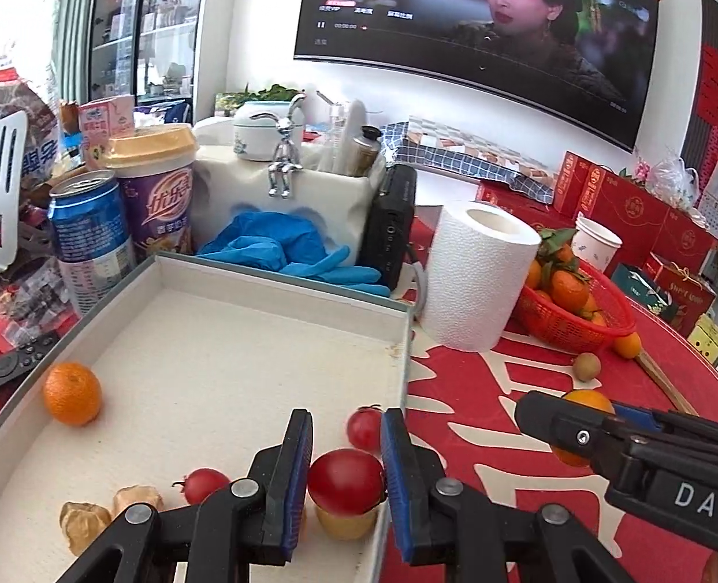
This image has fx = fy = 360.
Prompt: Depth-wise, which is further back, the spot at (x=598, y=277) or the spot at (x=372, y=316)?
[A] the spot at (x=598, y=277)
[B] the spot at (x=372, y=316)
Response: A

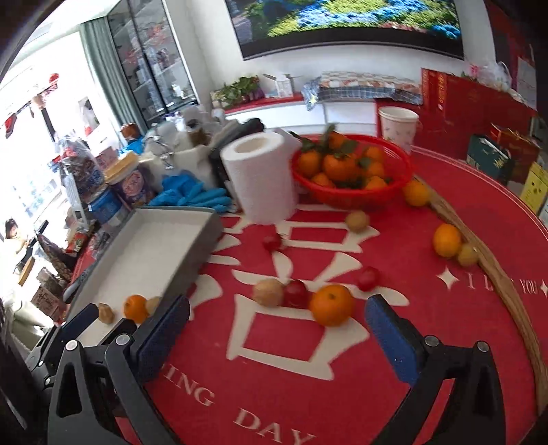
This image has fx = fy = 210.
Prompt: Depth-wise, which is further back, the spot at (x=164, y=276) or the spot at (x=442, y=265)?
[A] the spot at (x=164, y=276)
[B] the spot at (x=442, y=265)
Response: A

